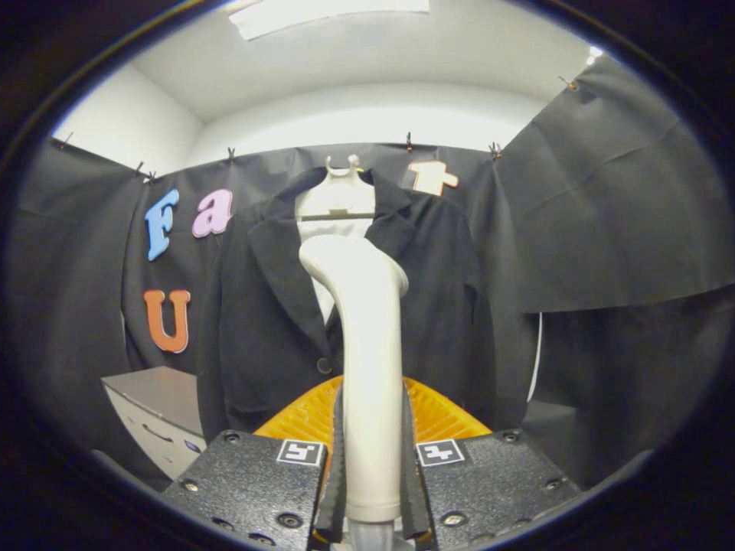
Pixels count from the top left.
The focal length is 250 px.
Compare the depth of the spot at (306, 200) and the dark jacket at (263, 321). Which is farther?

The spot at (306, 200), I'd say.

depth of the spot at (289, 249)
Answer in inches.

It's about 13 inches away.

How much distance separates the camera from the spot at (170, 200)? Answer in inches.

Close to 33 inches.

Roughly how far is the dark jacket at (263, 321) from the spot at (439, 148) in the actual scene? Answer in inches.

It comes to 40 inches.

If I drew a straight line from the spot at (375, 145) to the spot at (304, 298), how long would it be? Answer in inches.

35 inches or so.

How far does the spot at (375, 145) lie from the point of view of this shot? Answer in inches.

About 35 inches from the camera.

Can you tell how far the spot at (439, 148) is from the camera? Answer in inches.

Maybe 36 inches.

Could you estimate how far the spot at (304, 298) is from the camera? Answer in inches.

About 12 inches from the camera.

